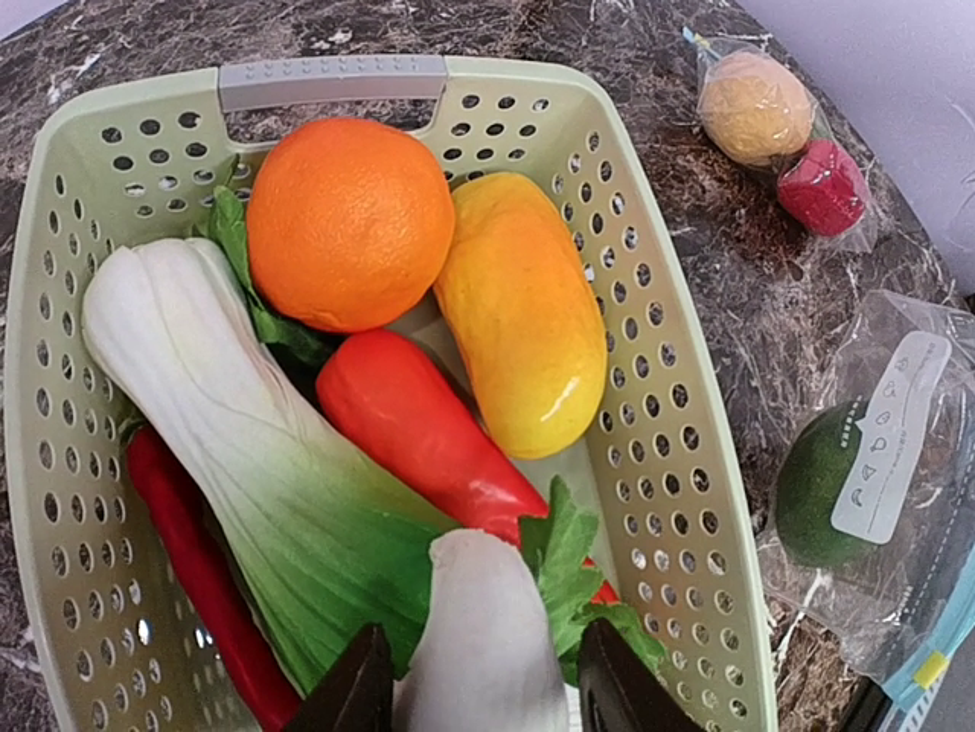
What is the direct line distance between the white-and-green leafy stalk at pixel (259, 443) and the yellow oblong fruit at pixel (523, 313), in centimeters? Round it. About 10 centimeters.
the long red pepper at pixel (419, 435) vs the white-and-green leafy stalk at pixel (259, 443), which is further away The long red pepper.
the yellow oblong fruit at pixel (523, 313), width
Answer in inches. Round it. About 2 inches.
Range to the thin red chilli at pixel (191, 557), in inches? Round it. About 6 inches.
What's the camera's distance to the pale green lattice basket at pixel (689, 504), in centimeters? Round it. About 17 centimeters.
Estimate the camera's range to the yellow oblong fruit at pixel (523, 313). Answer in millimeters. About 178 millimeters.
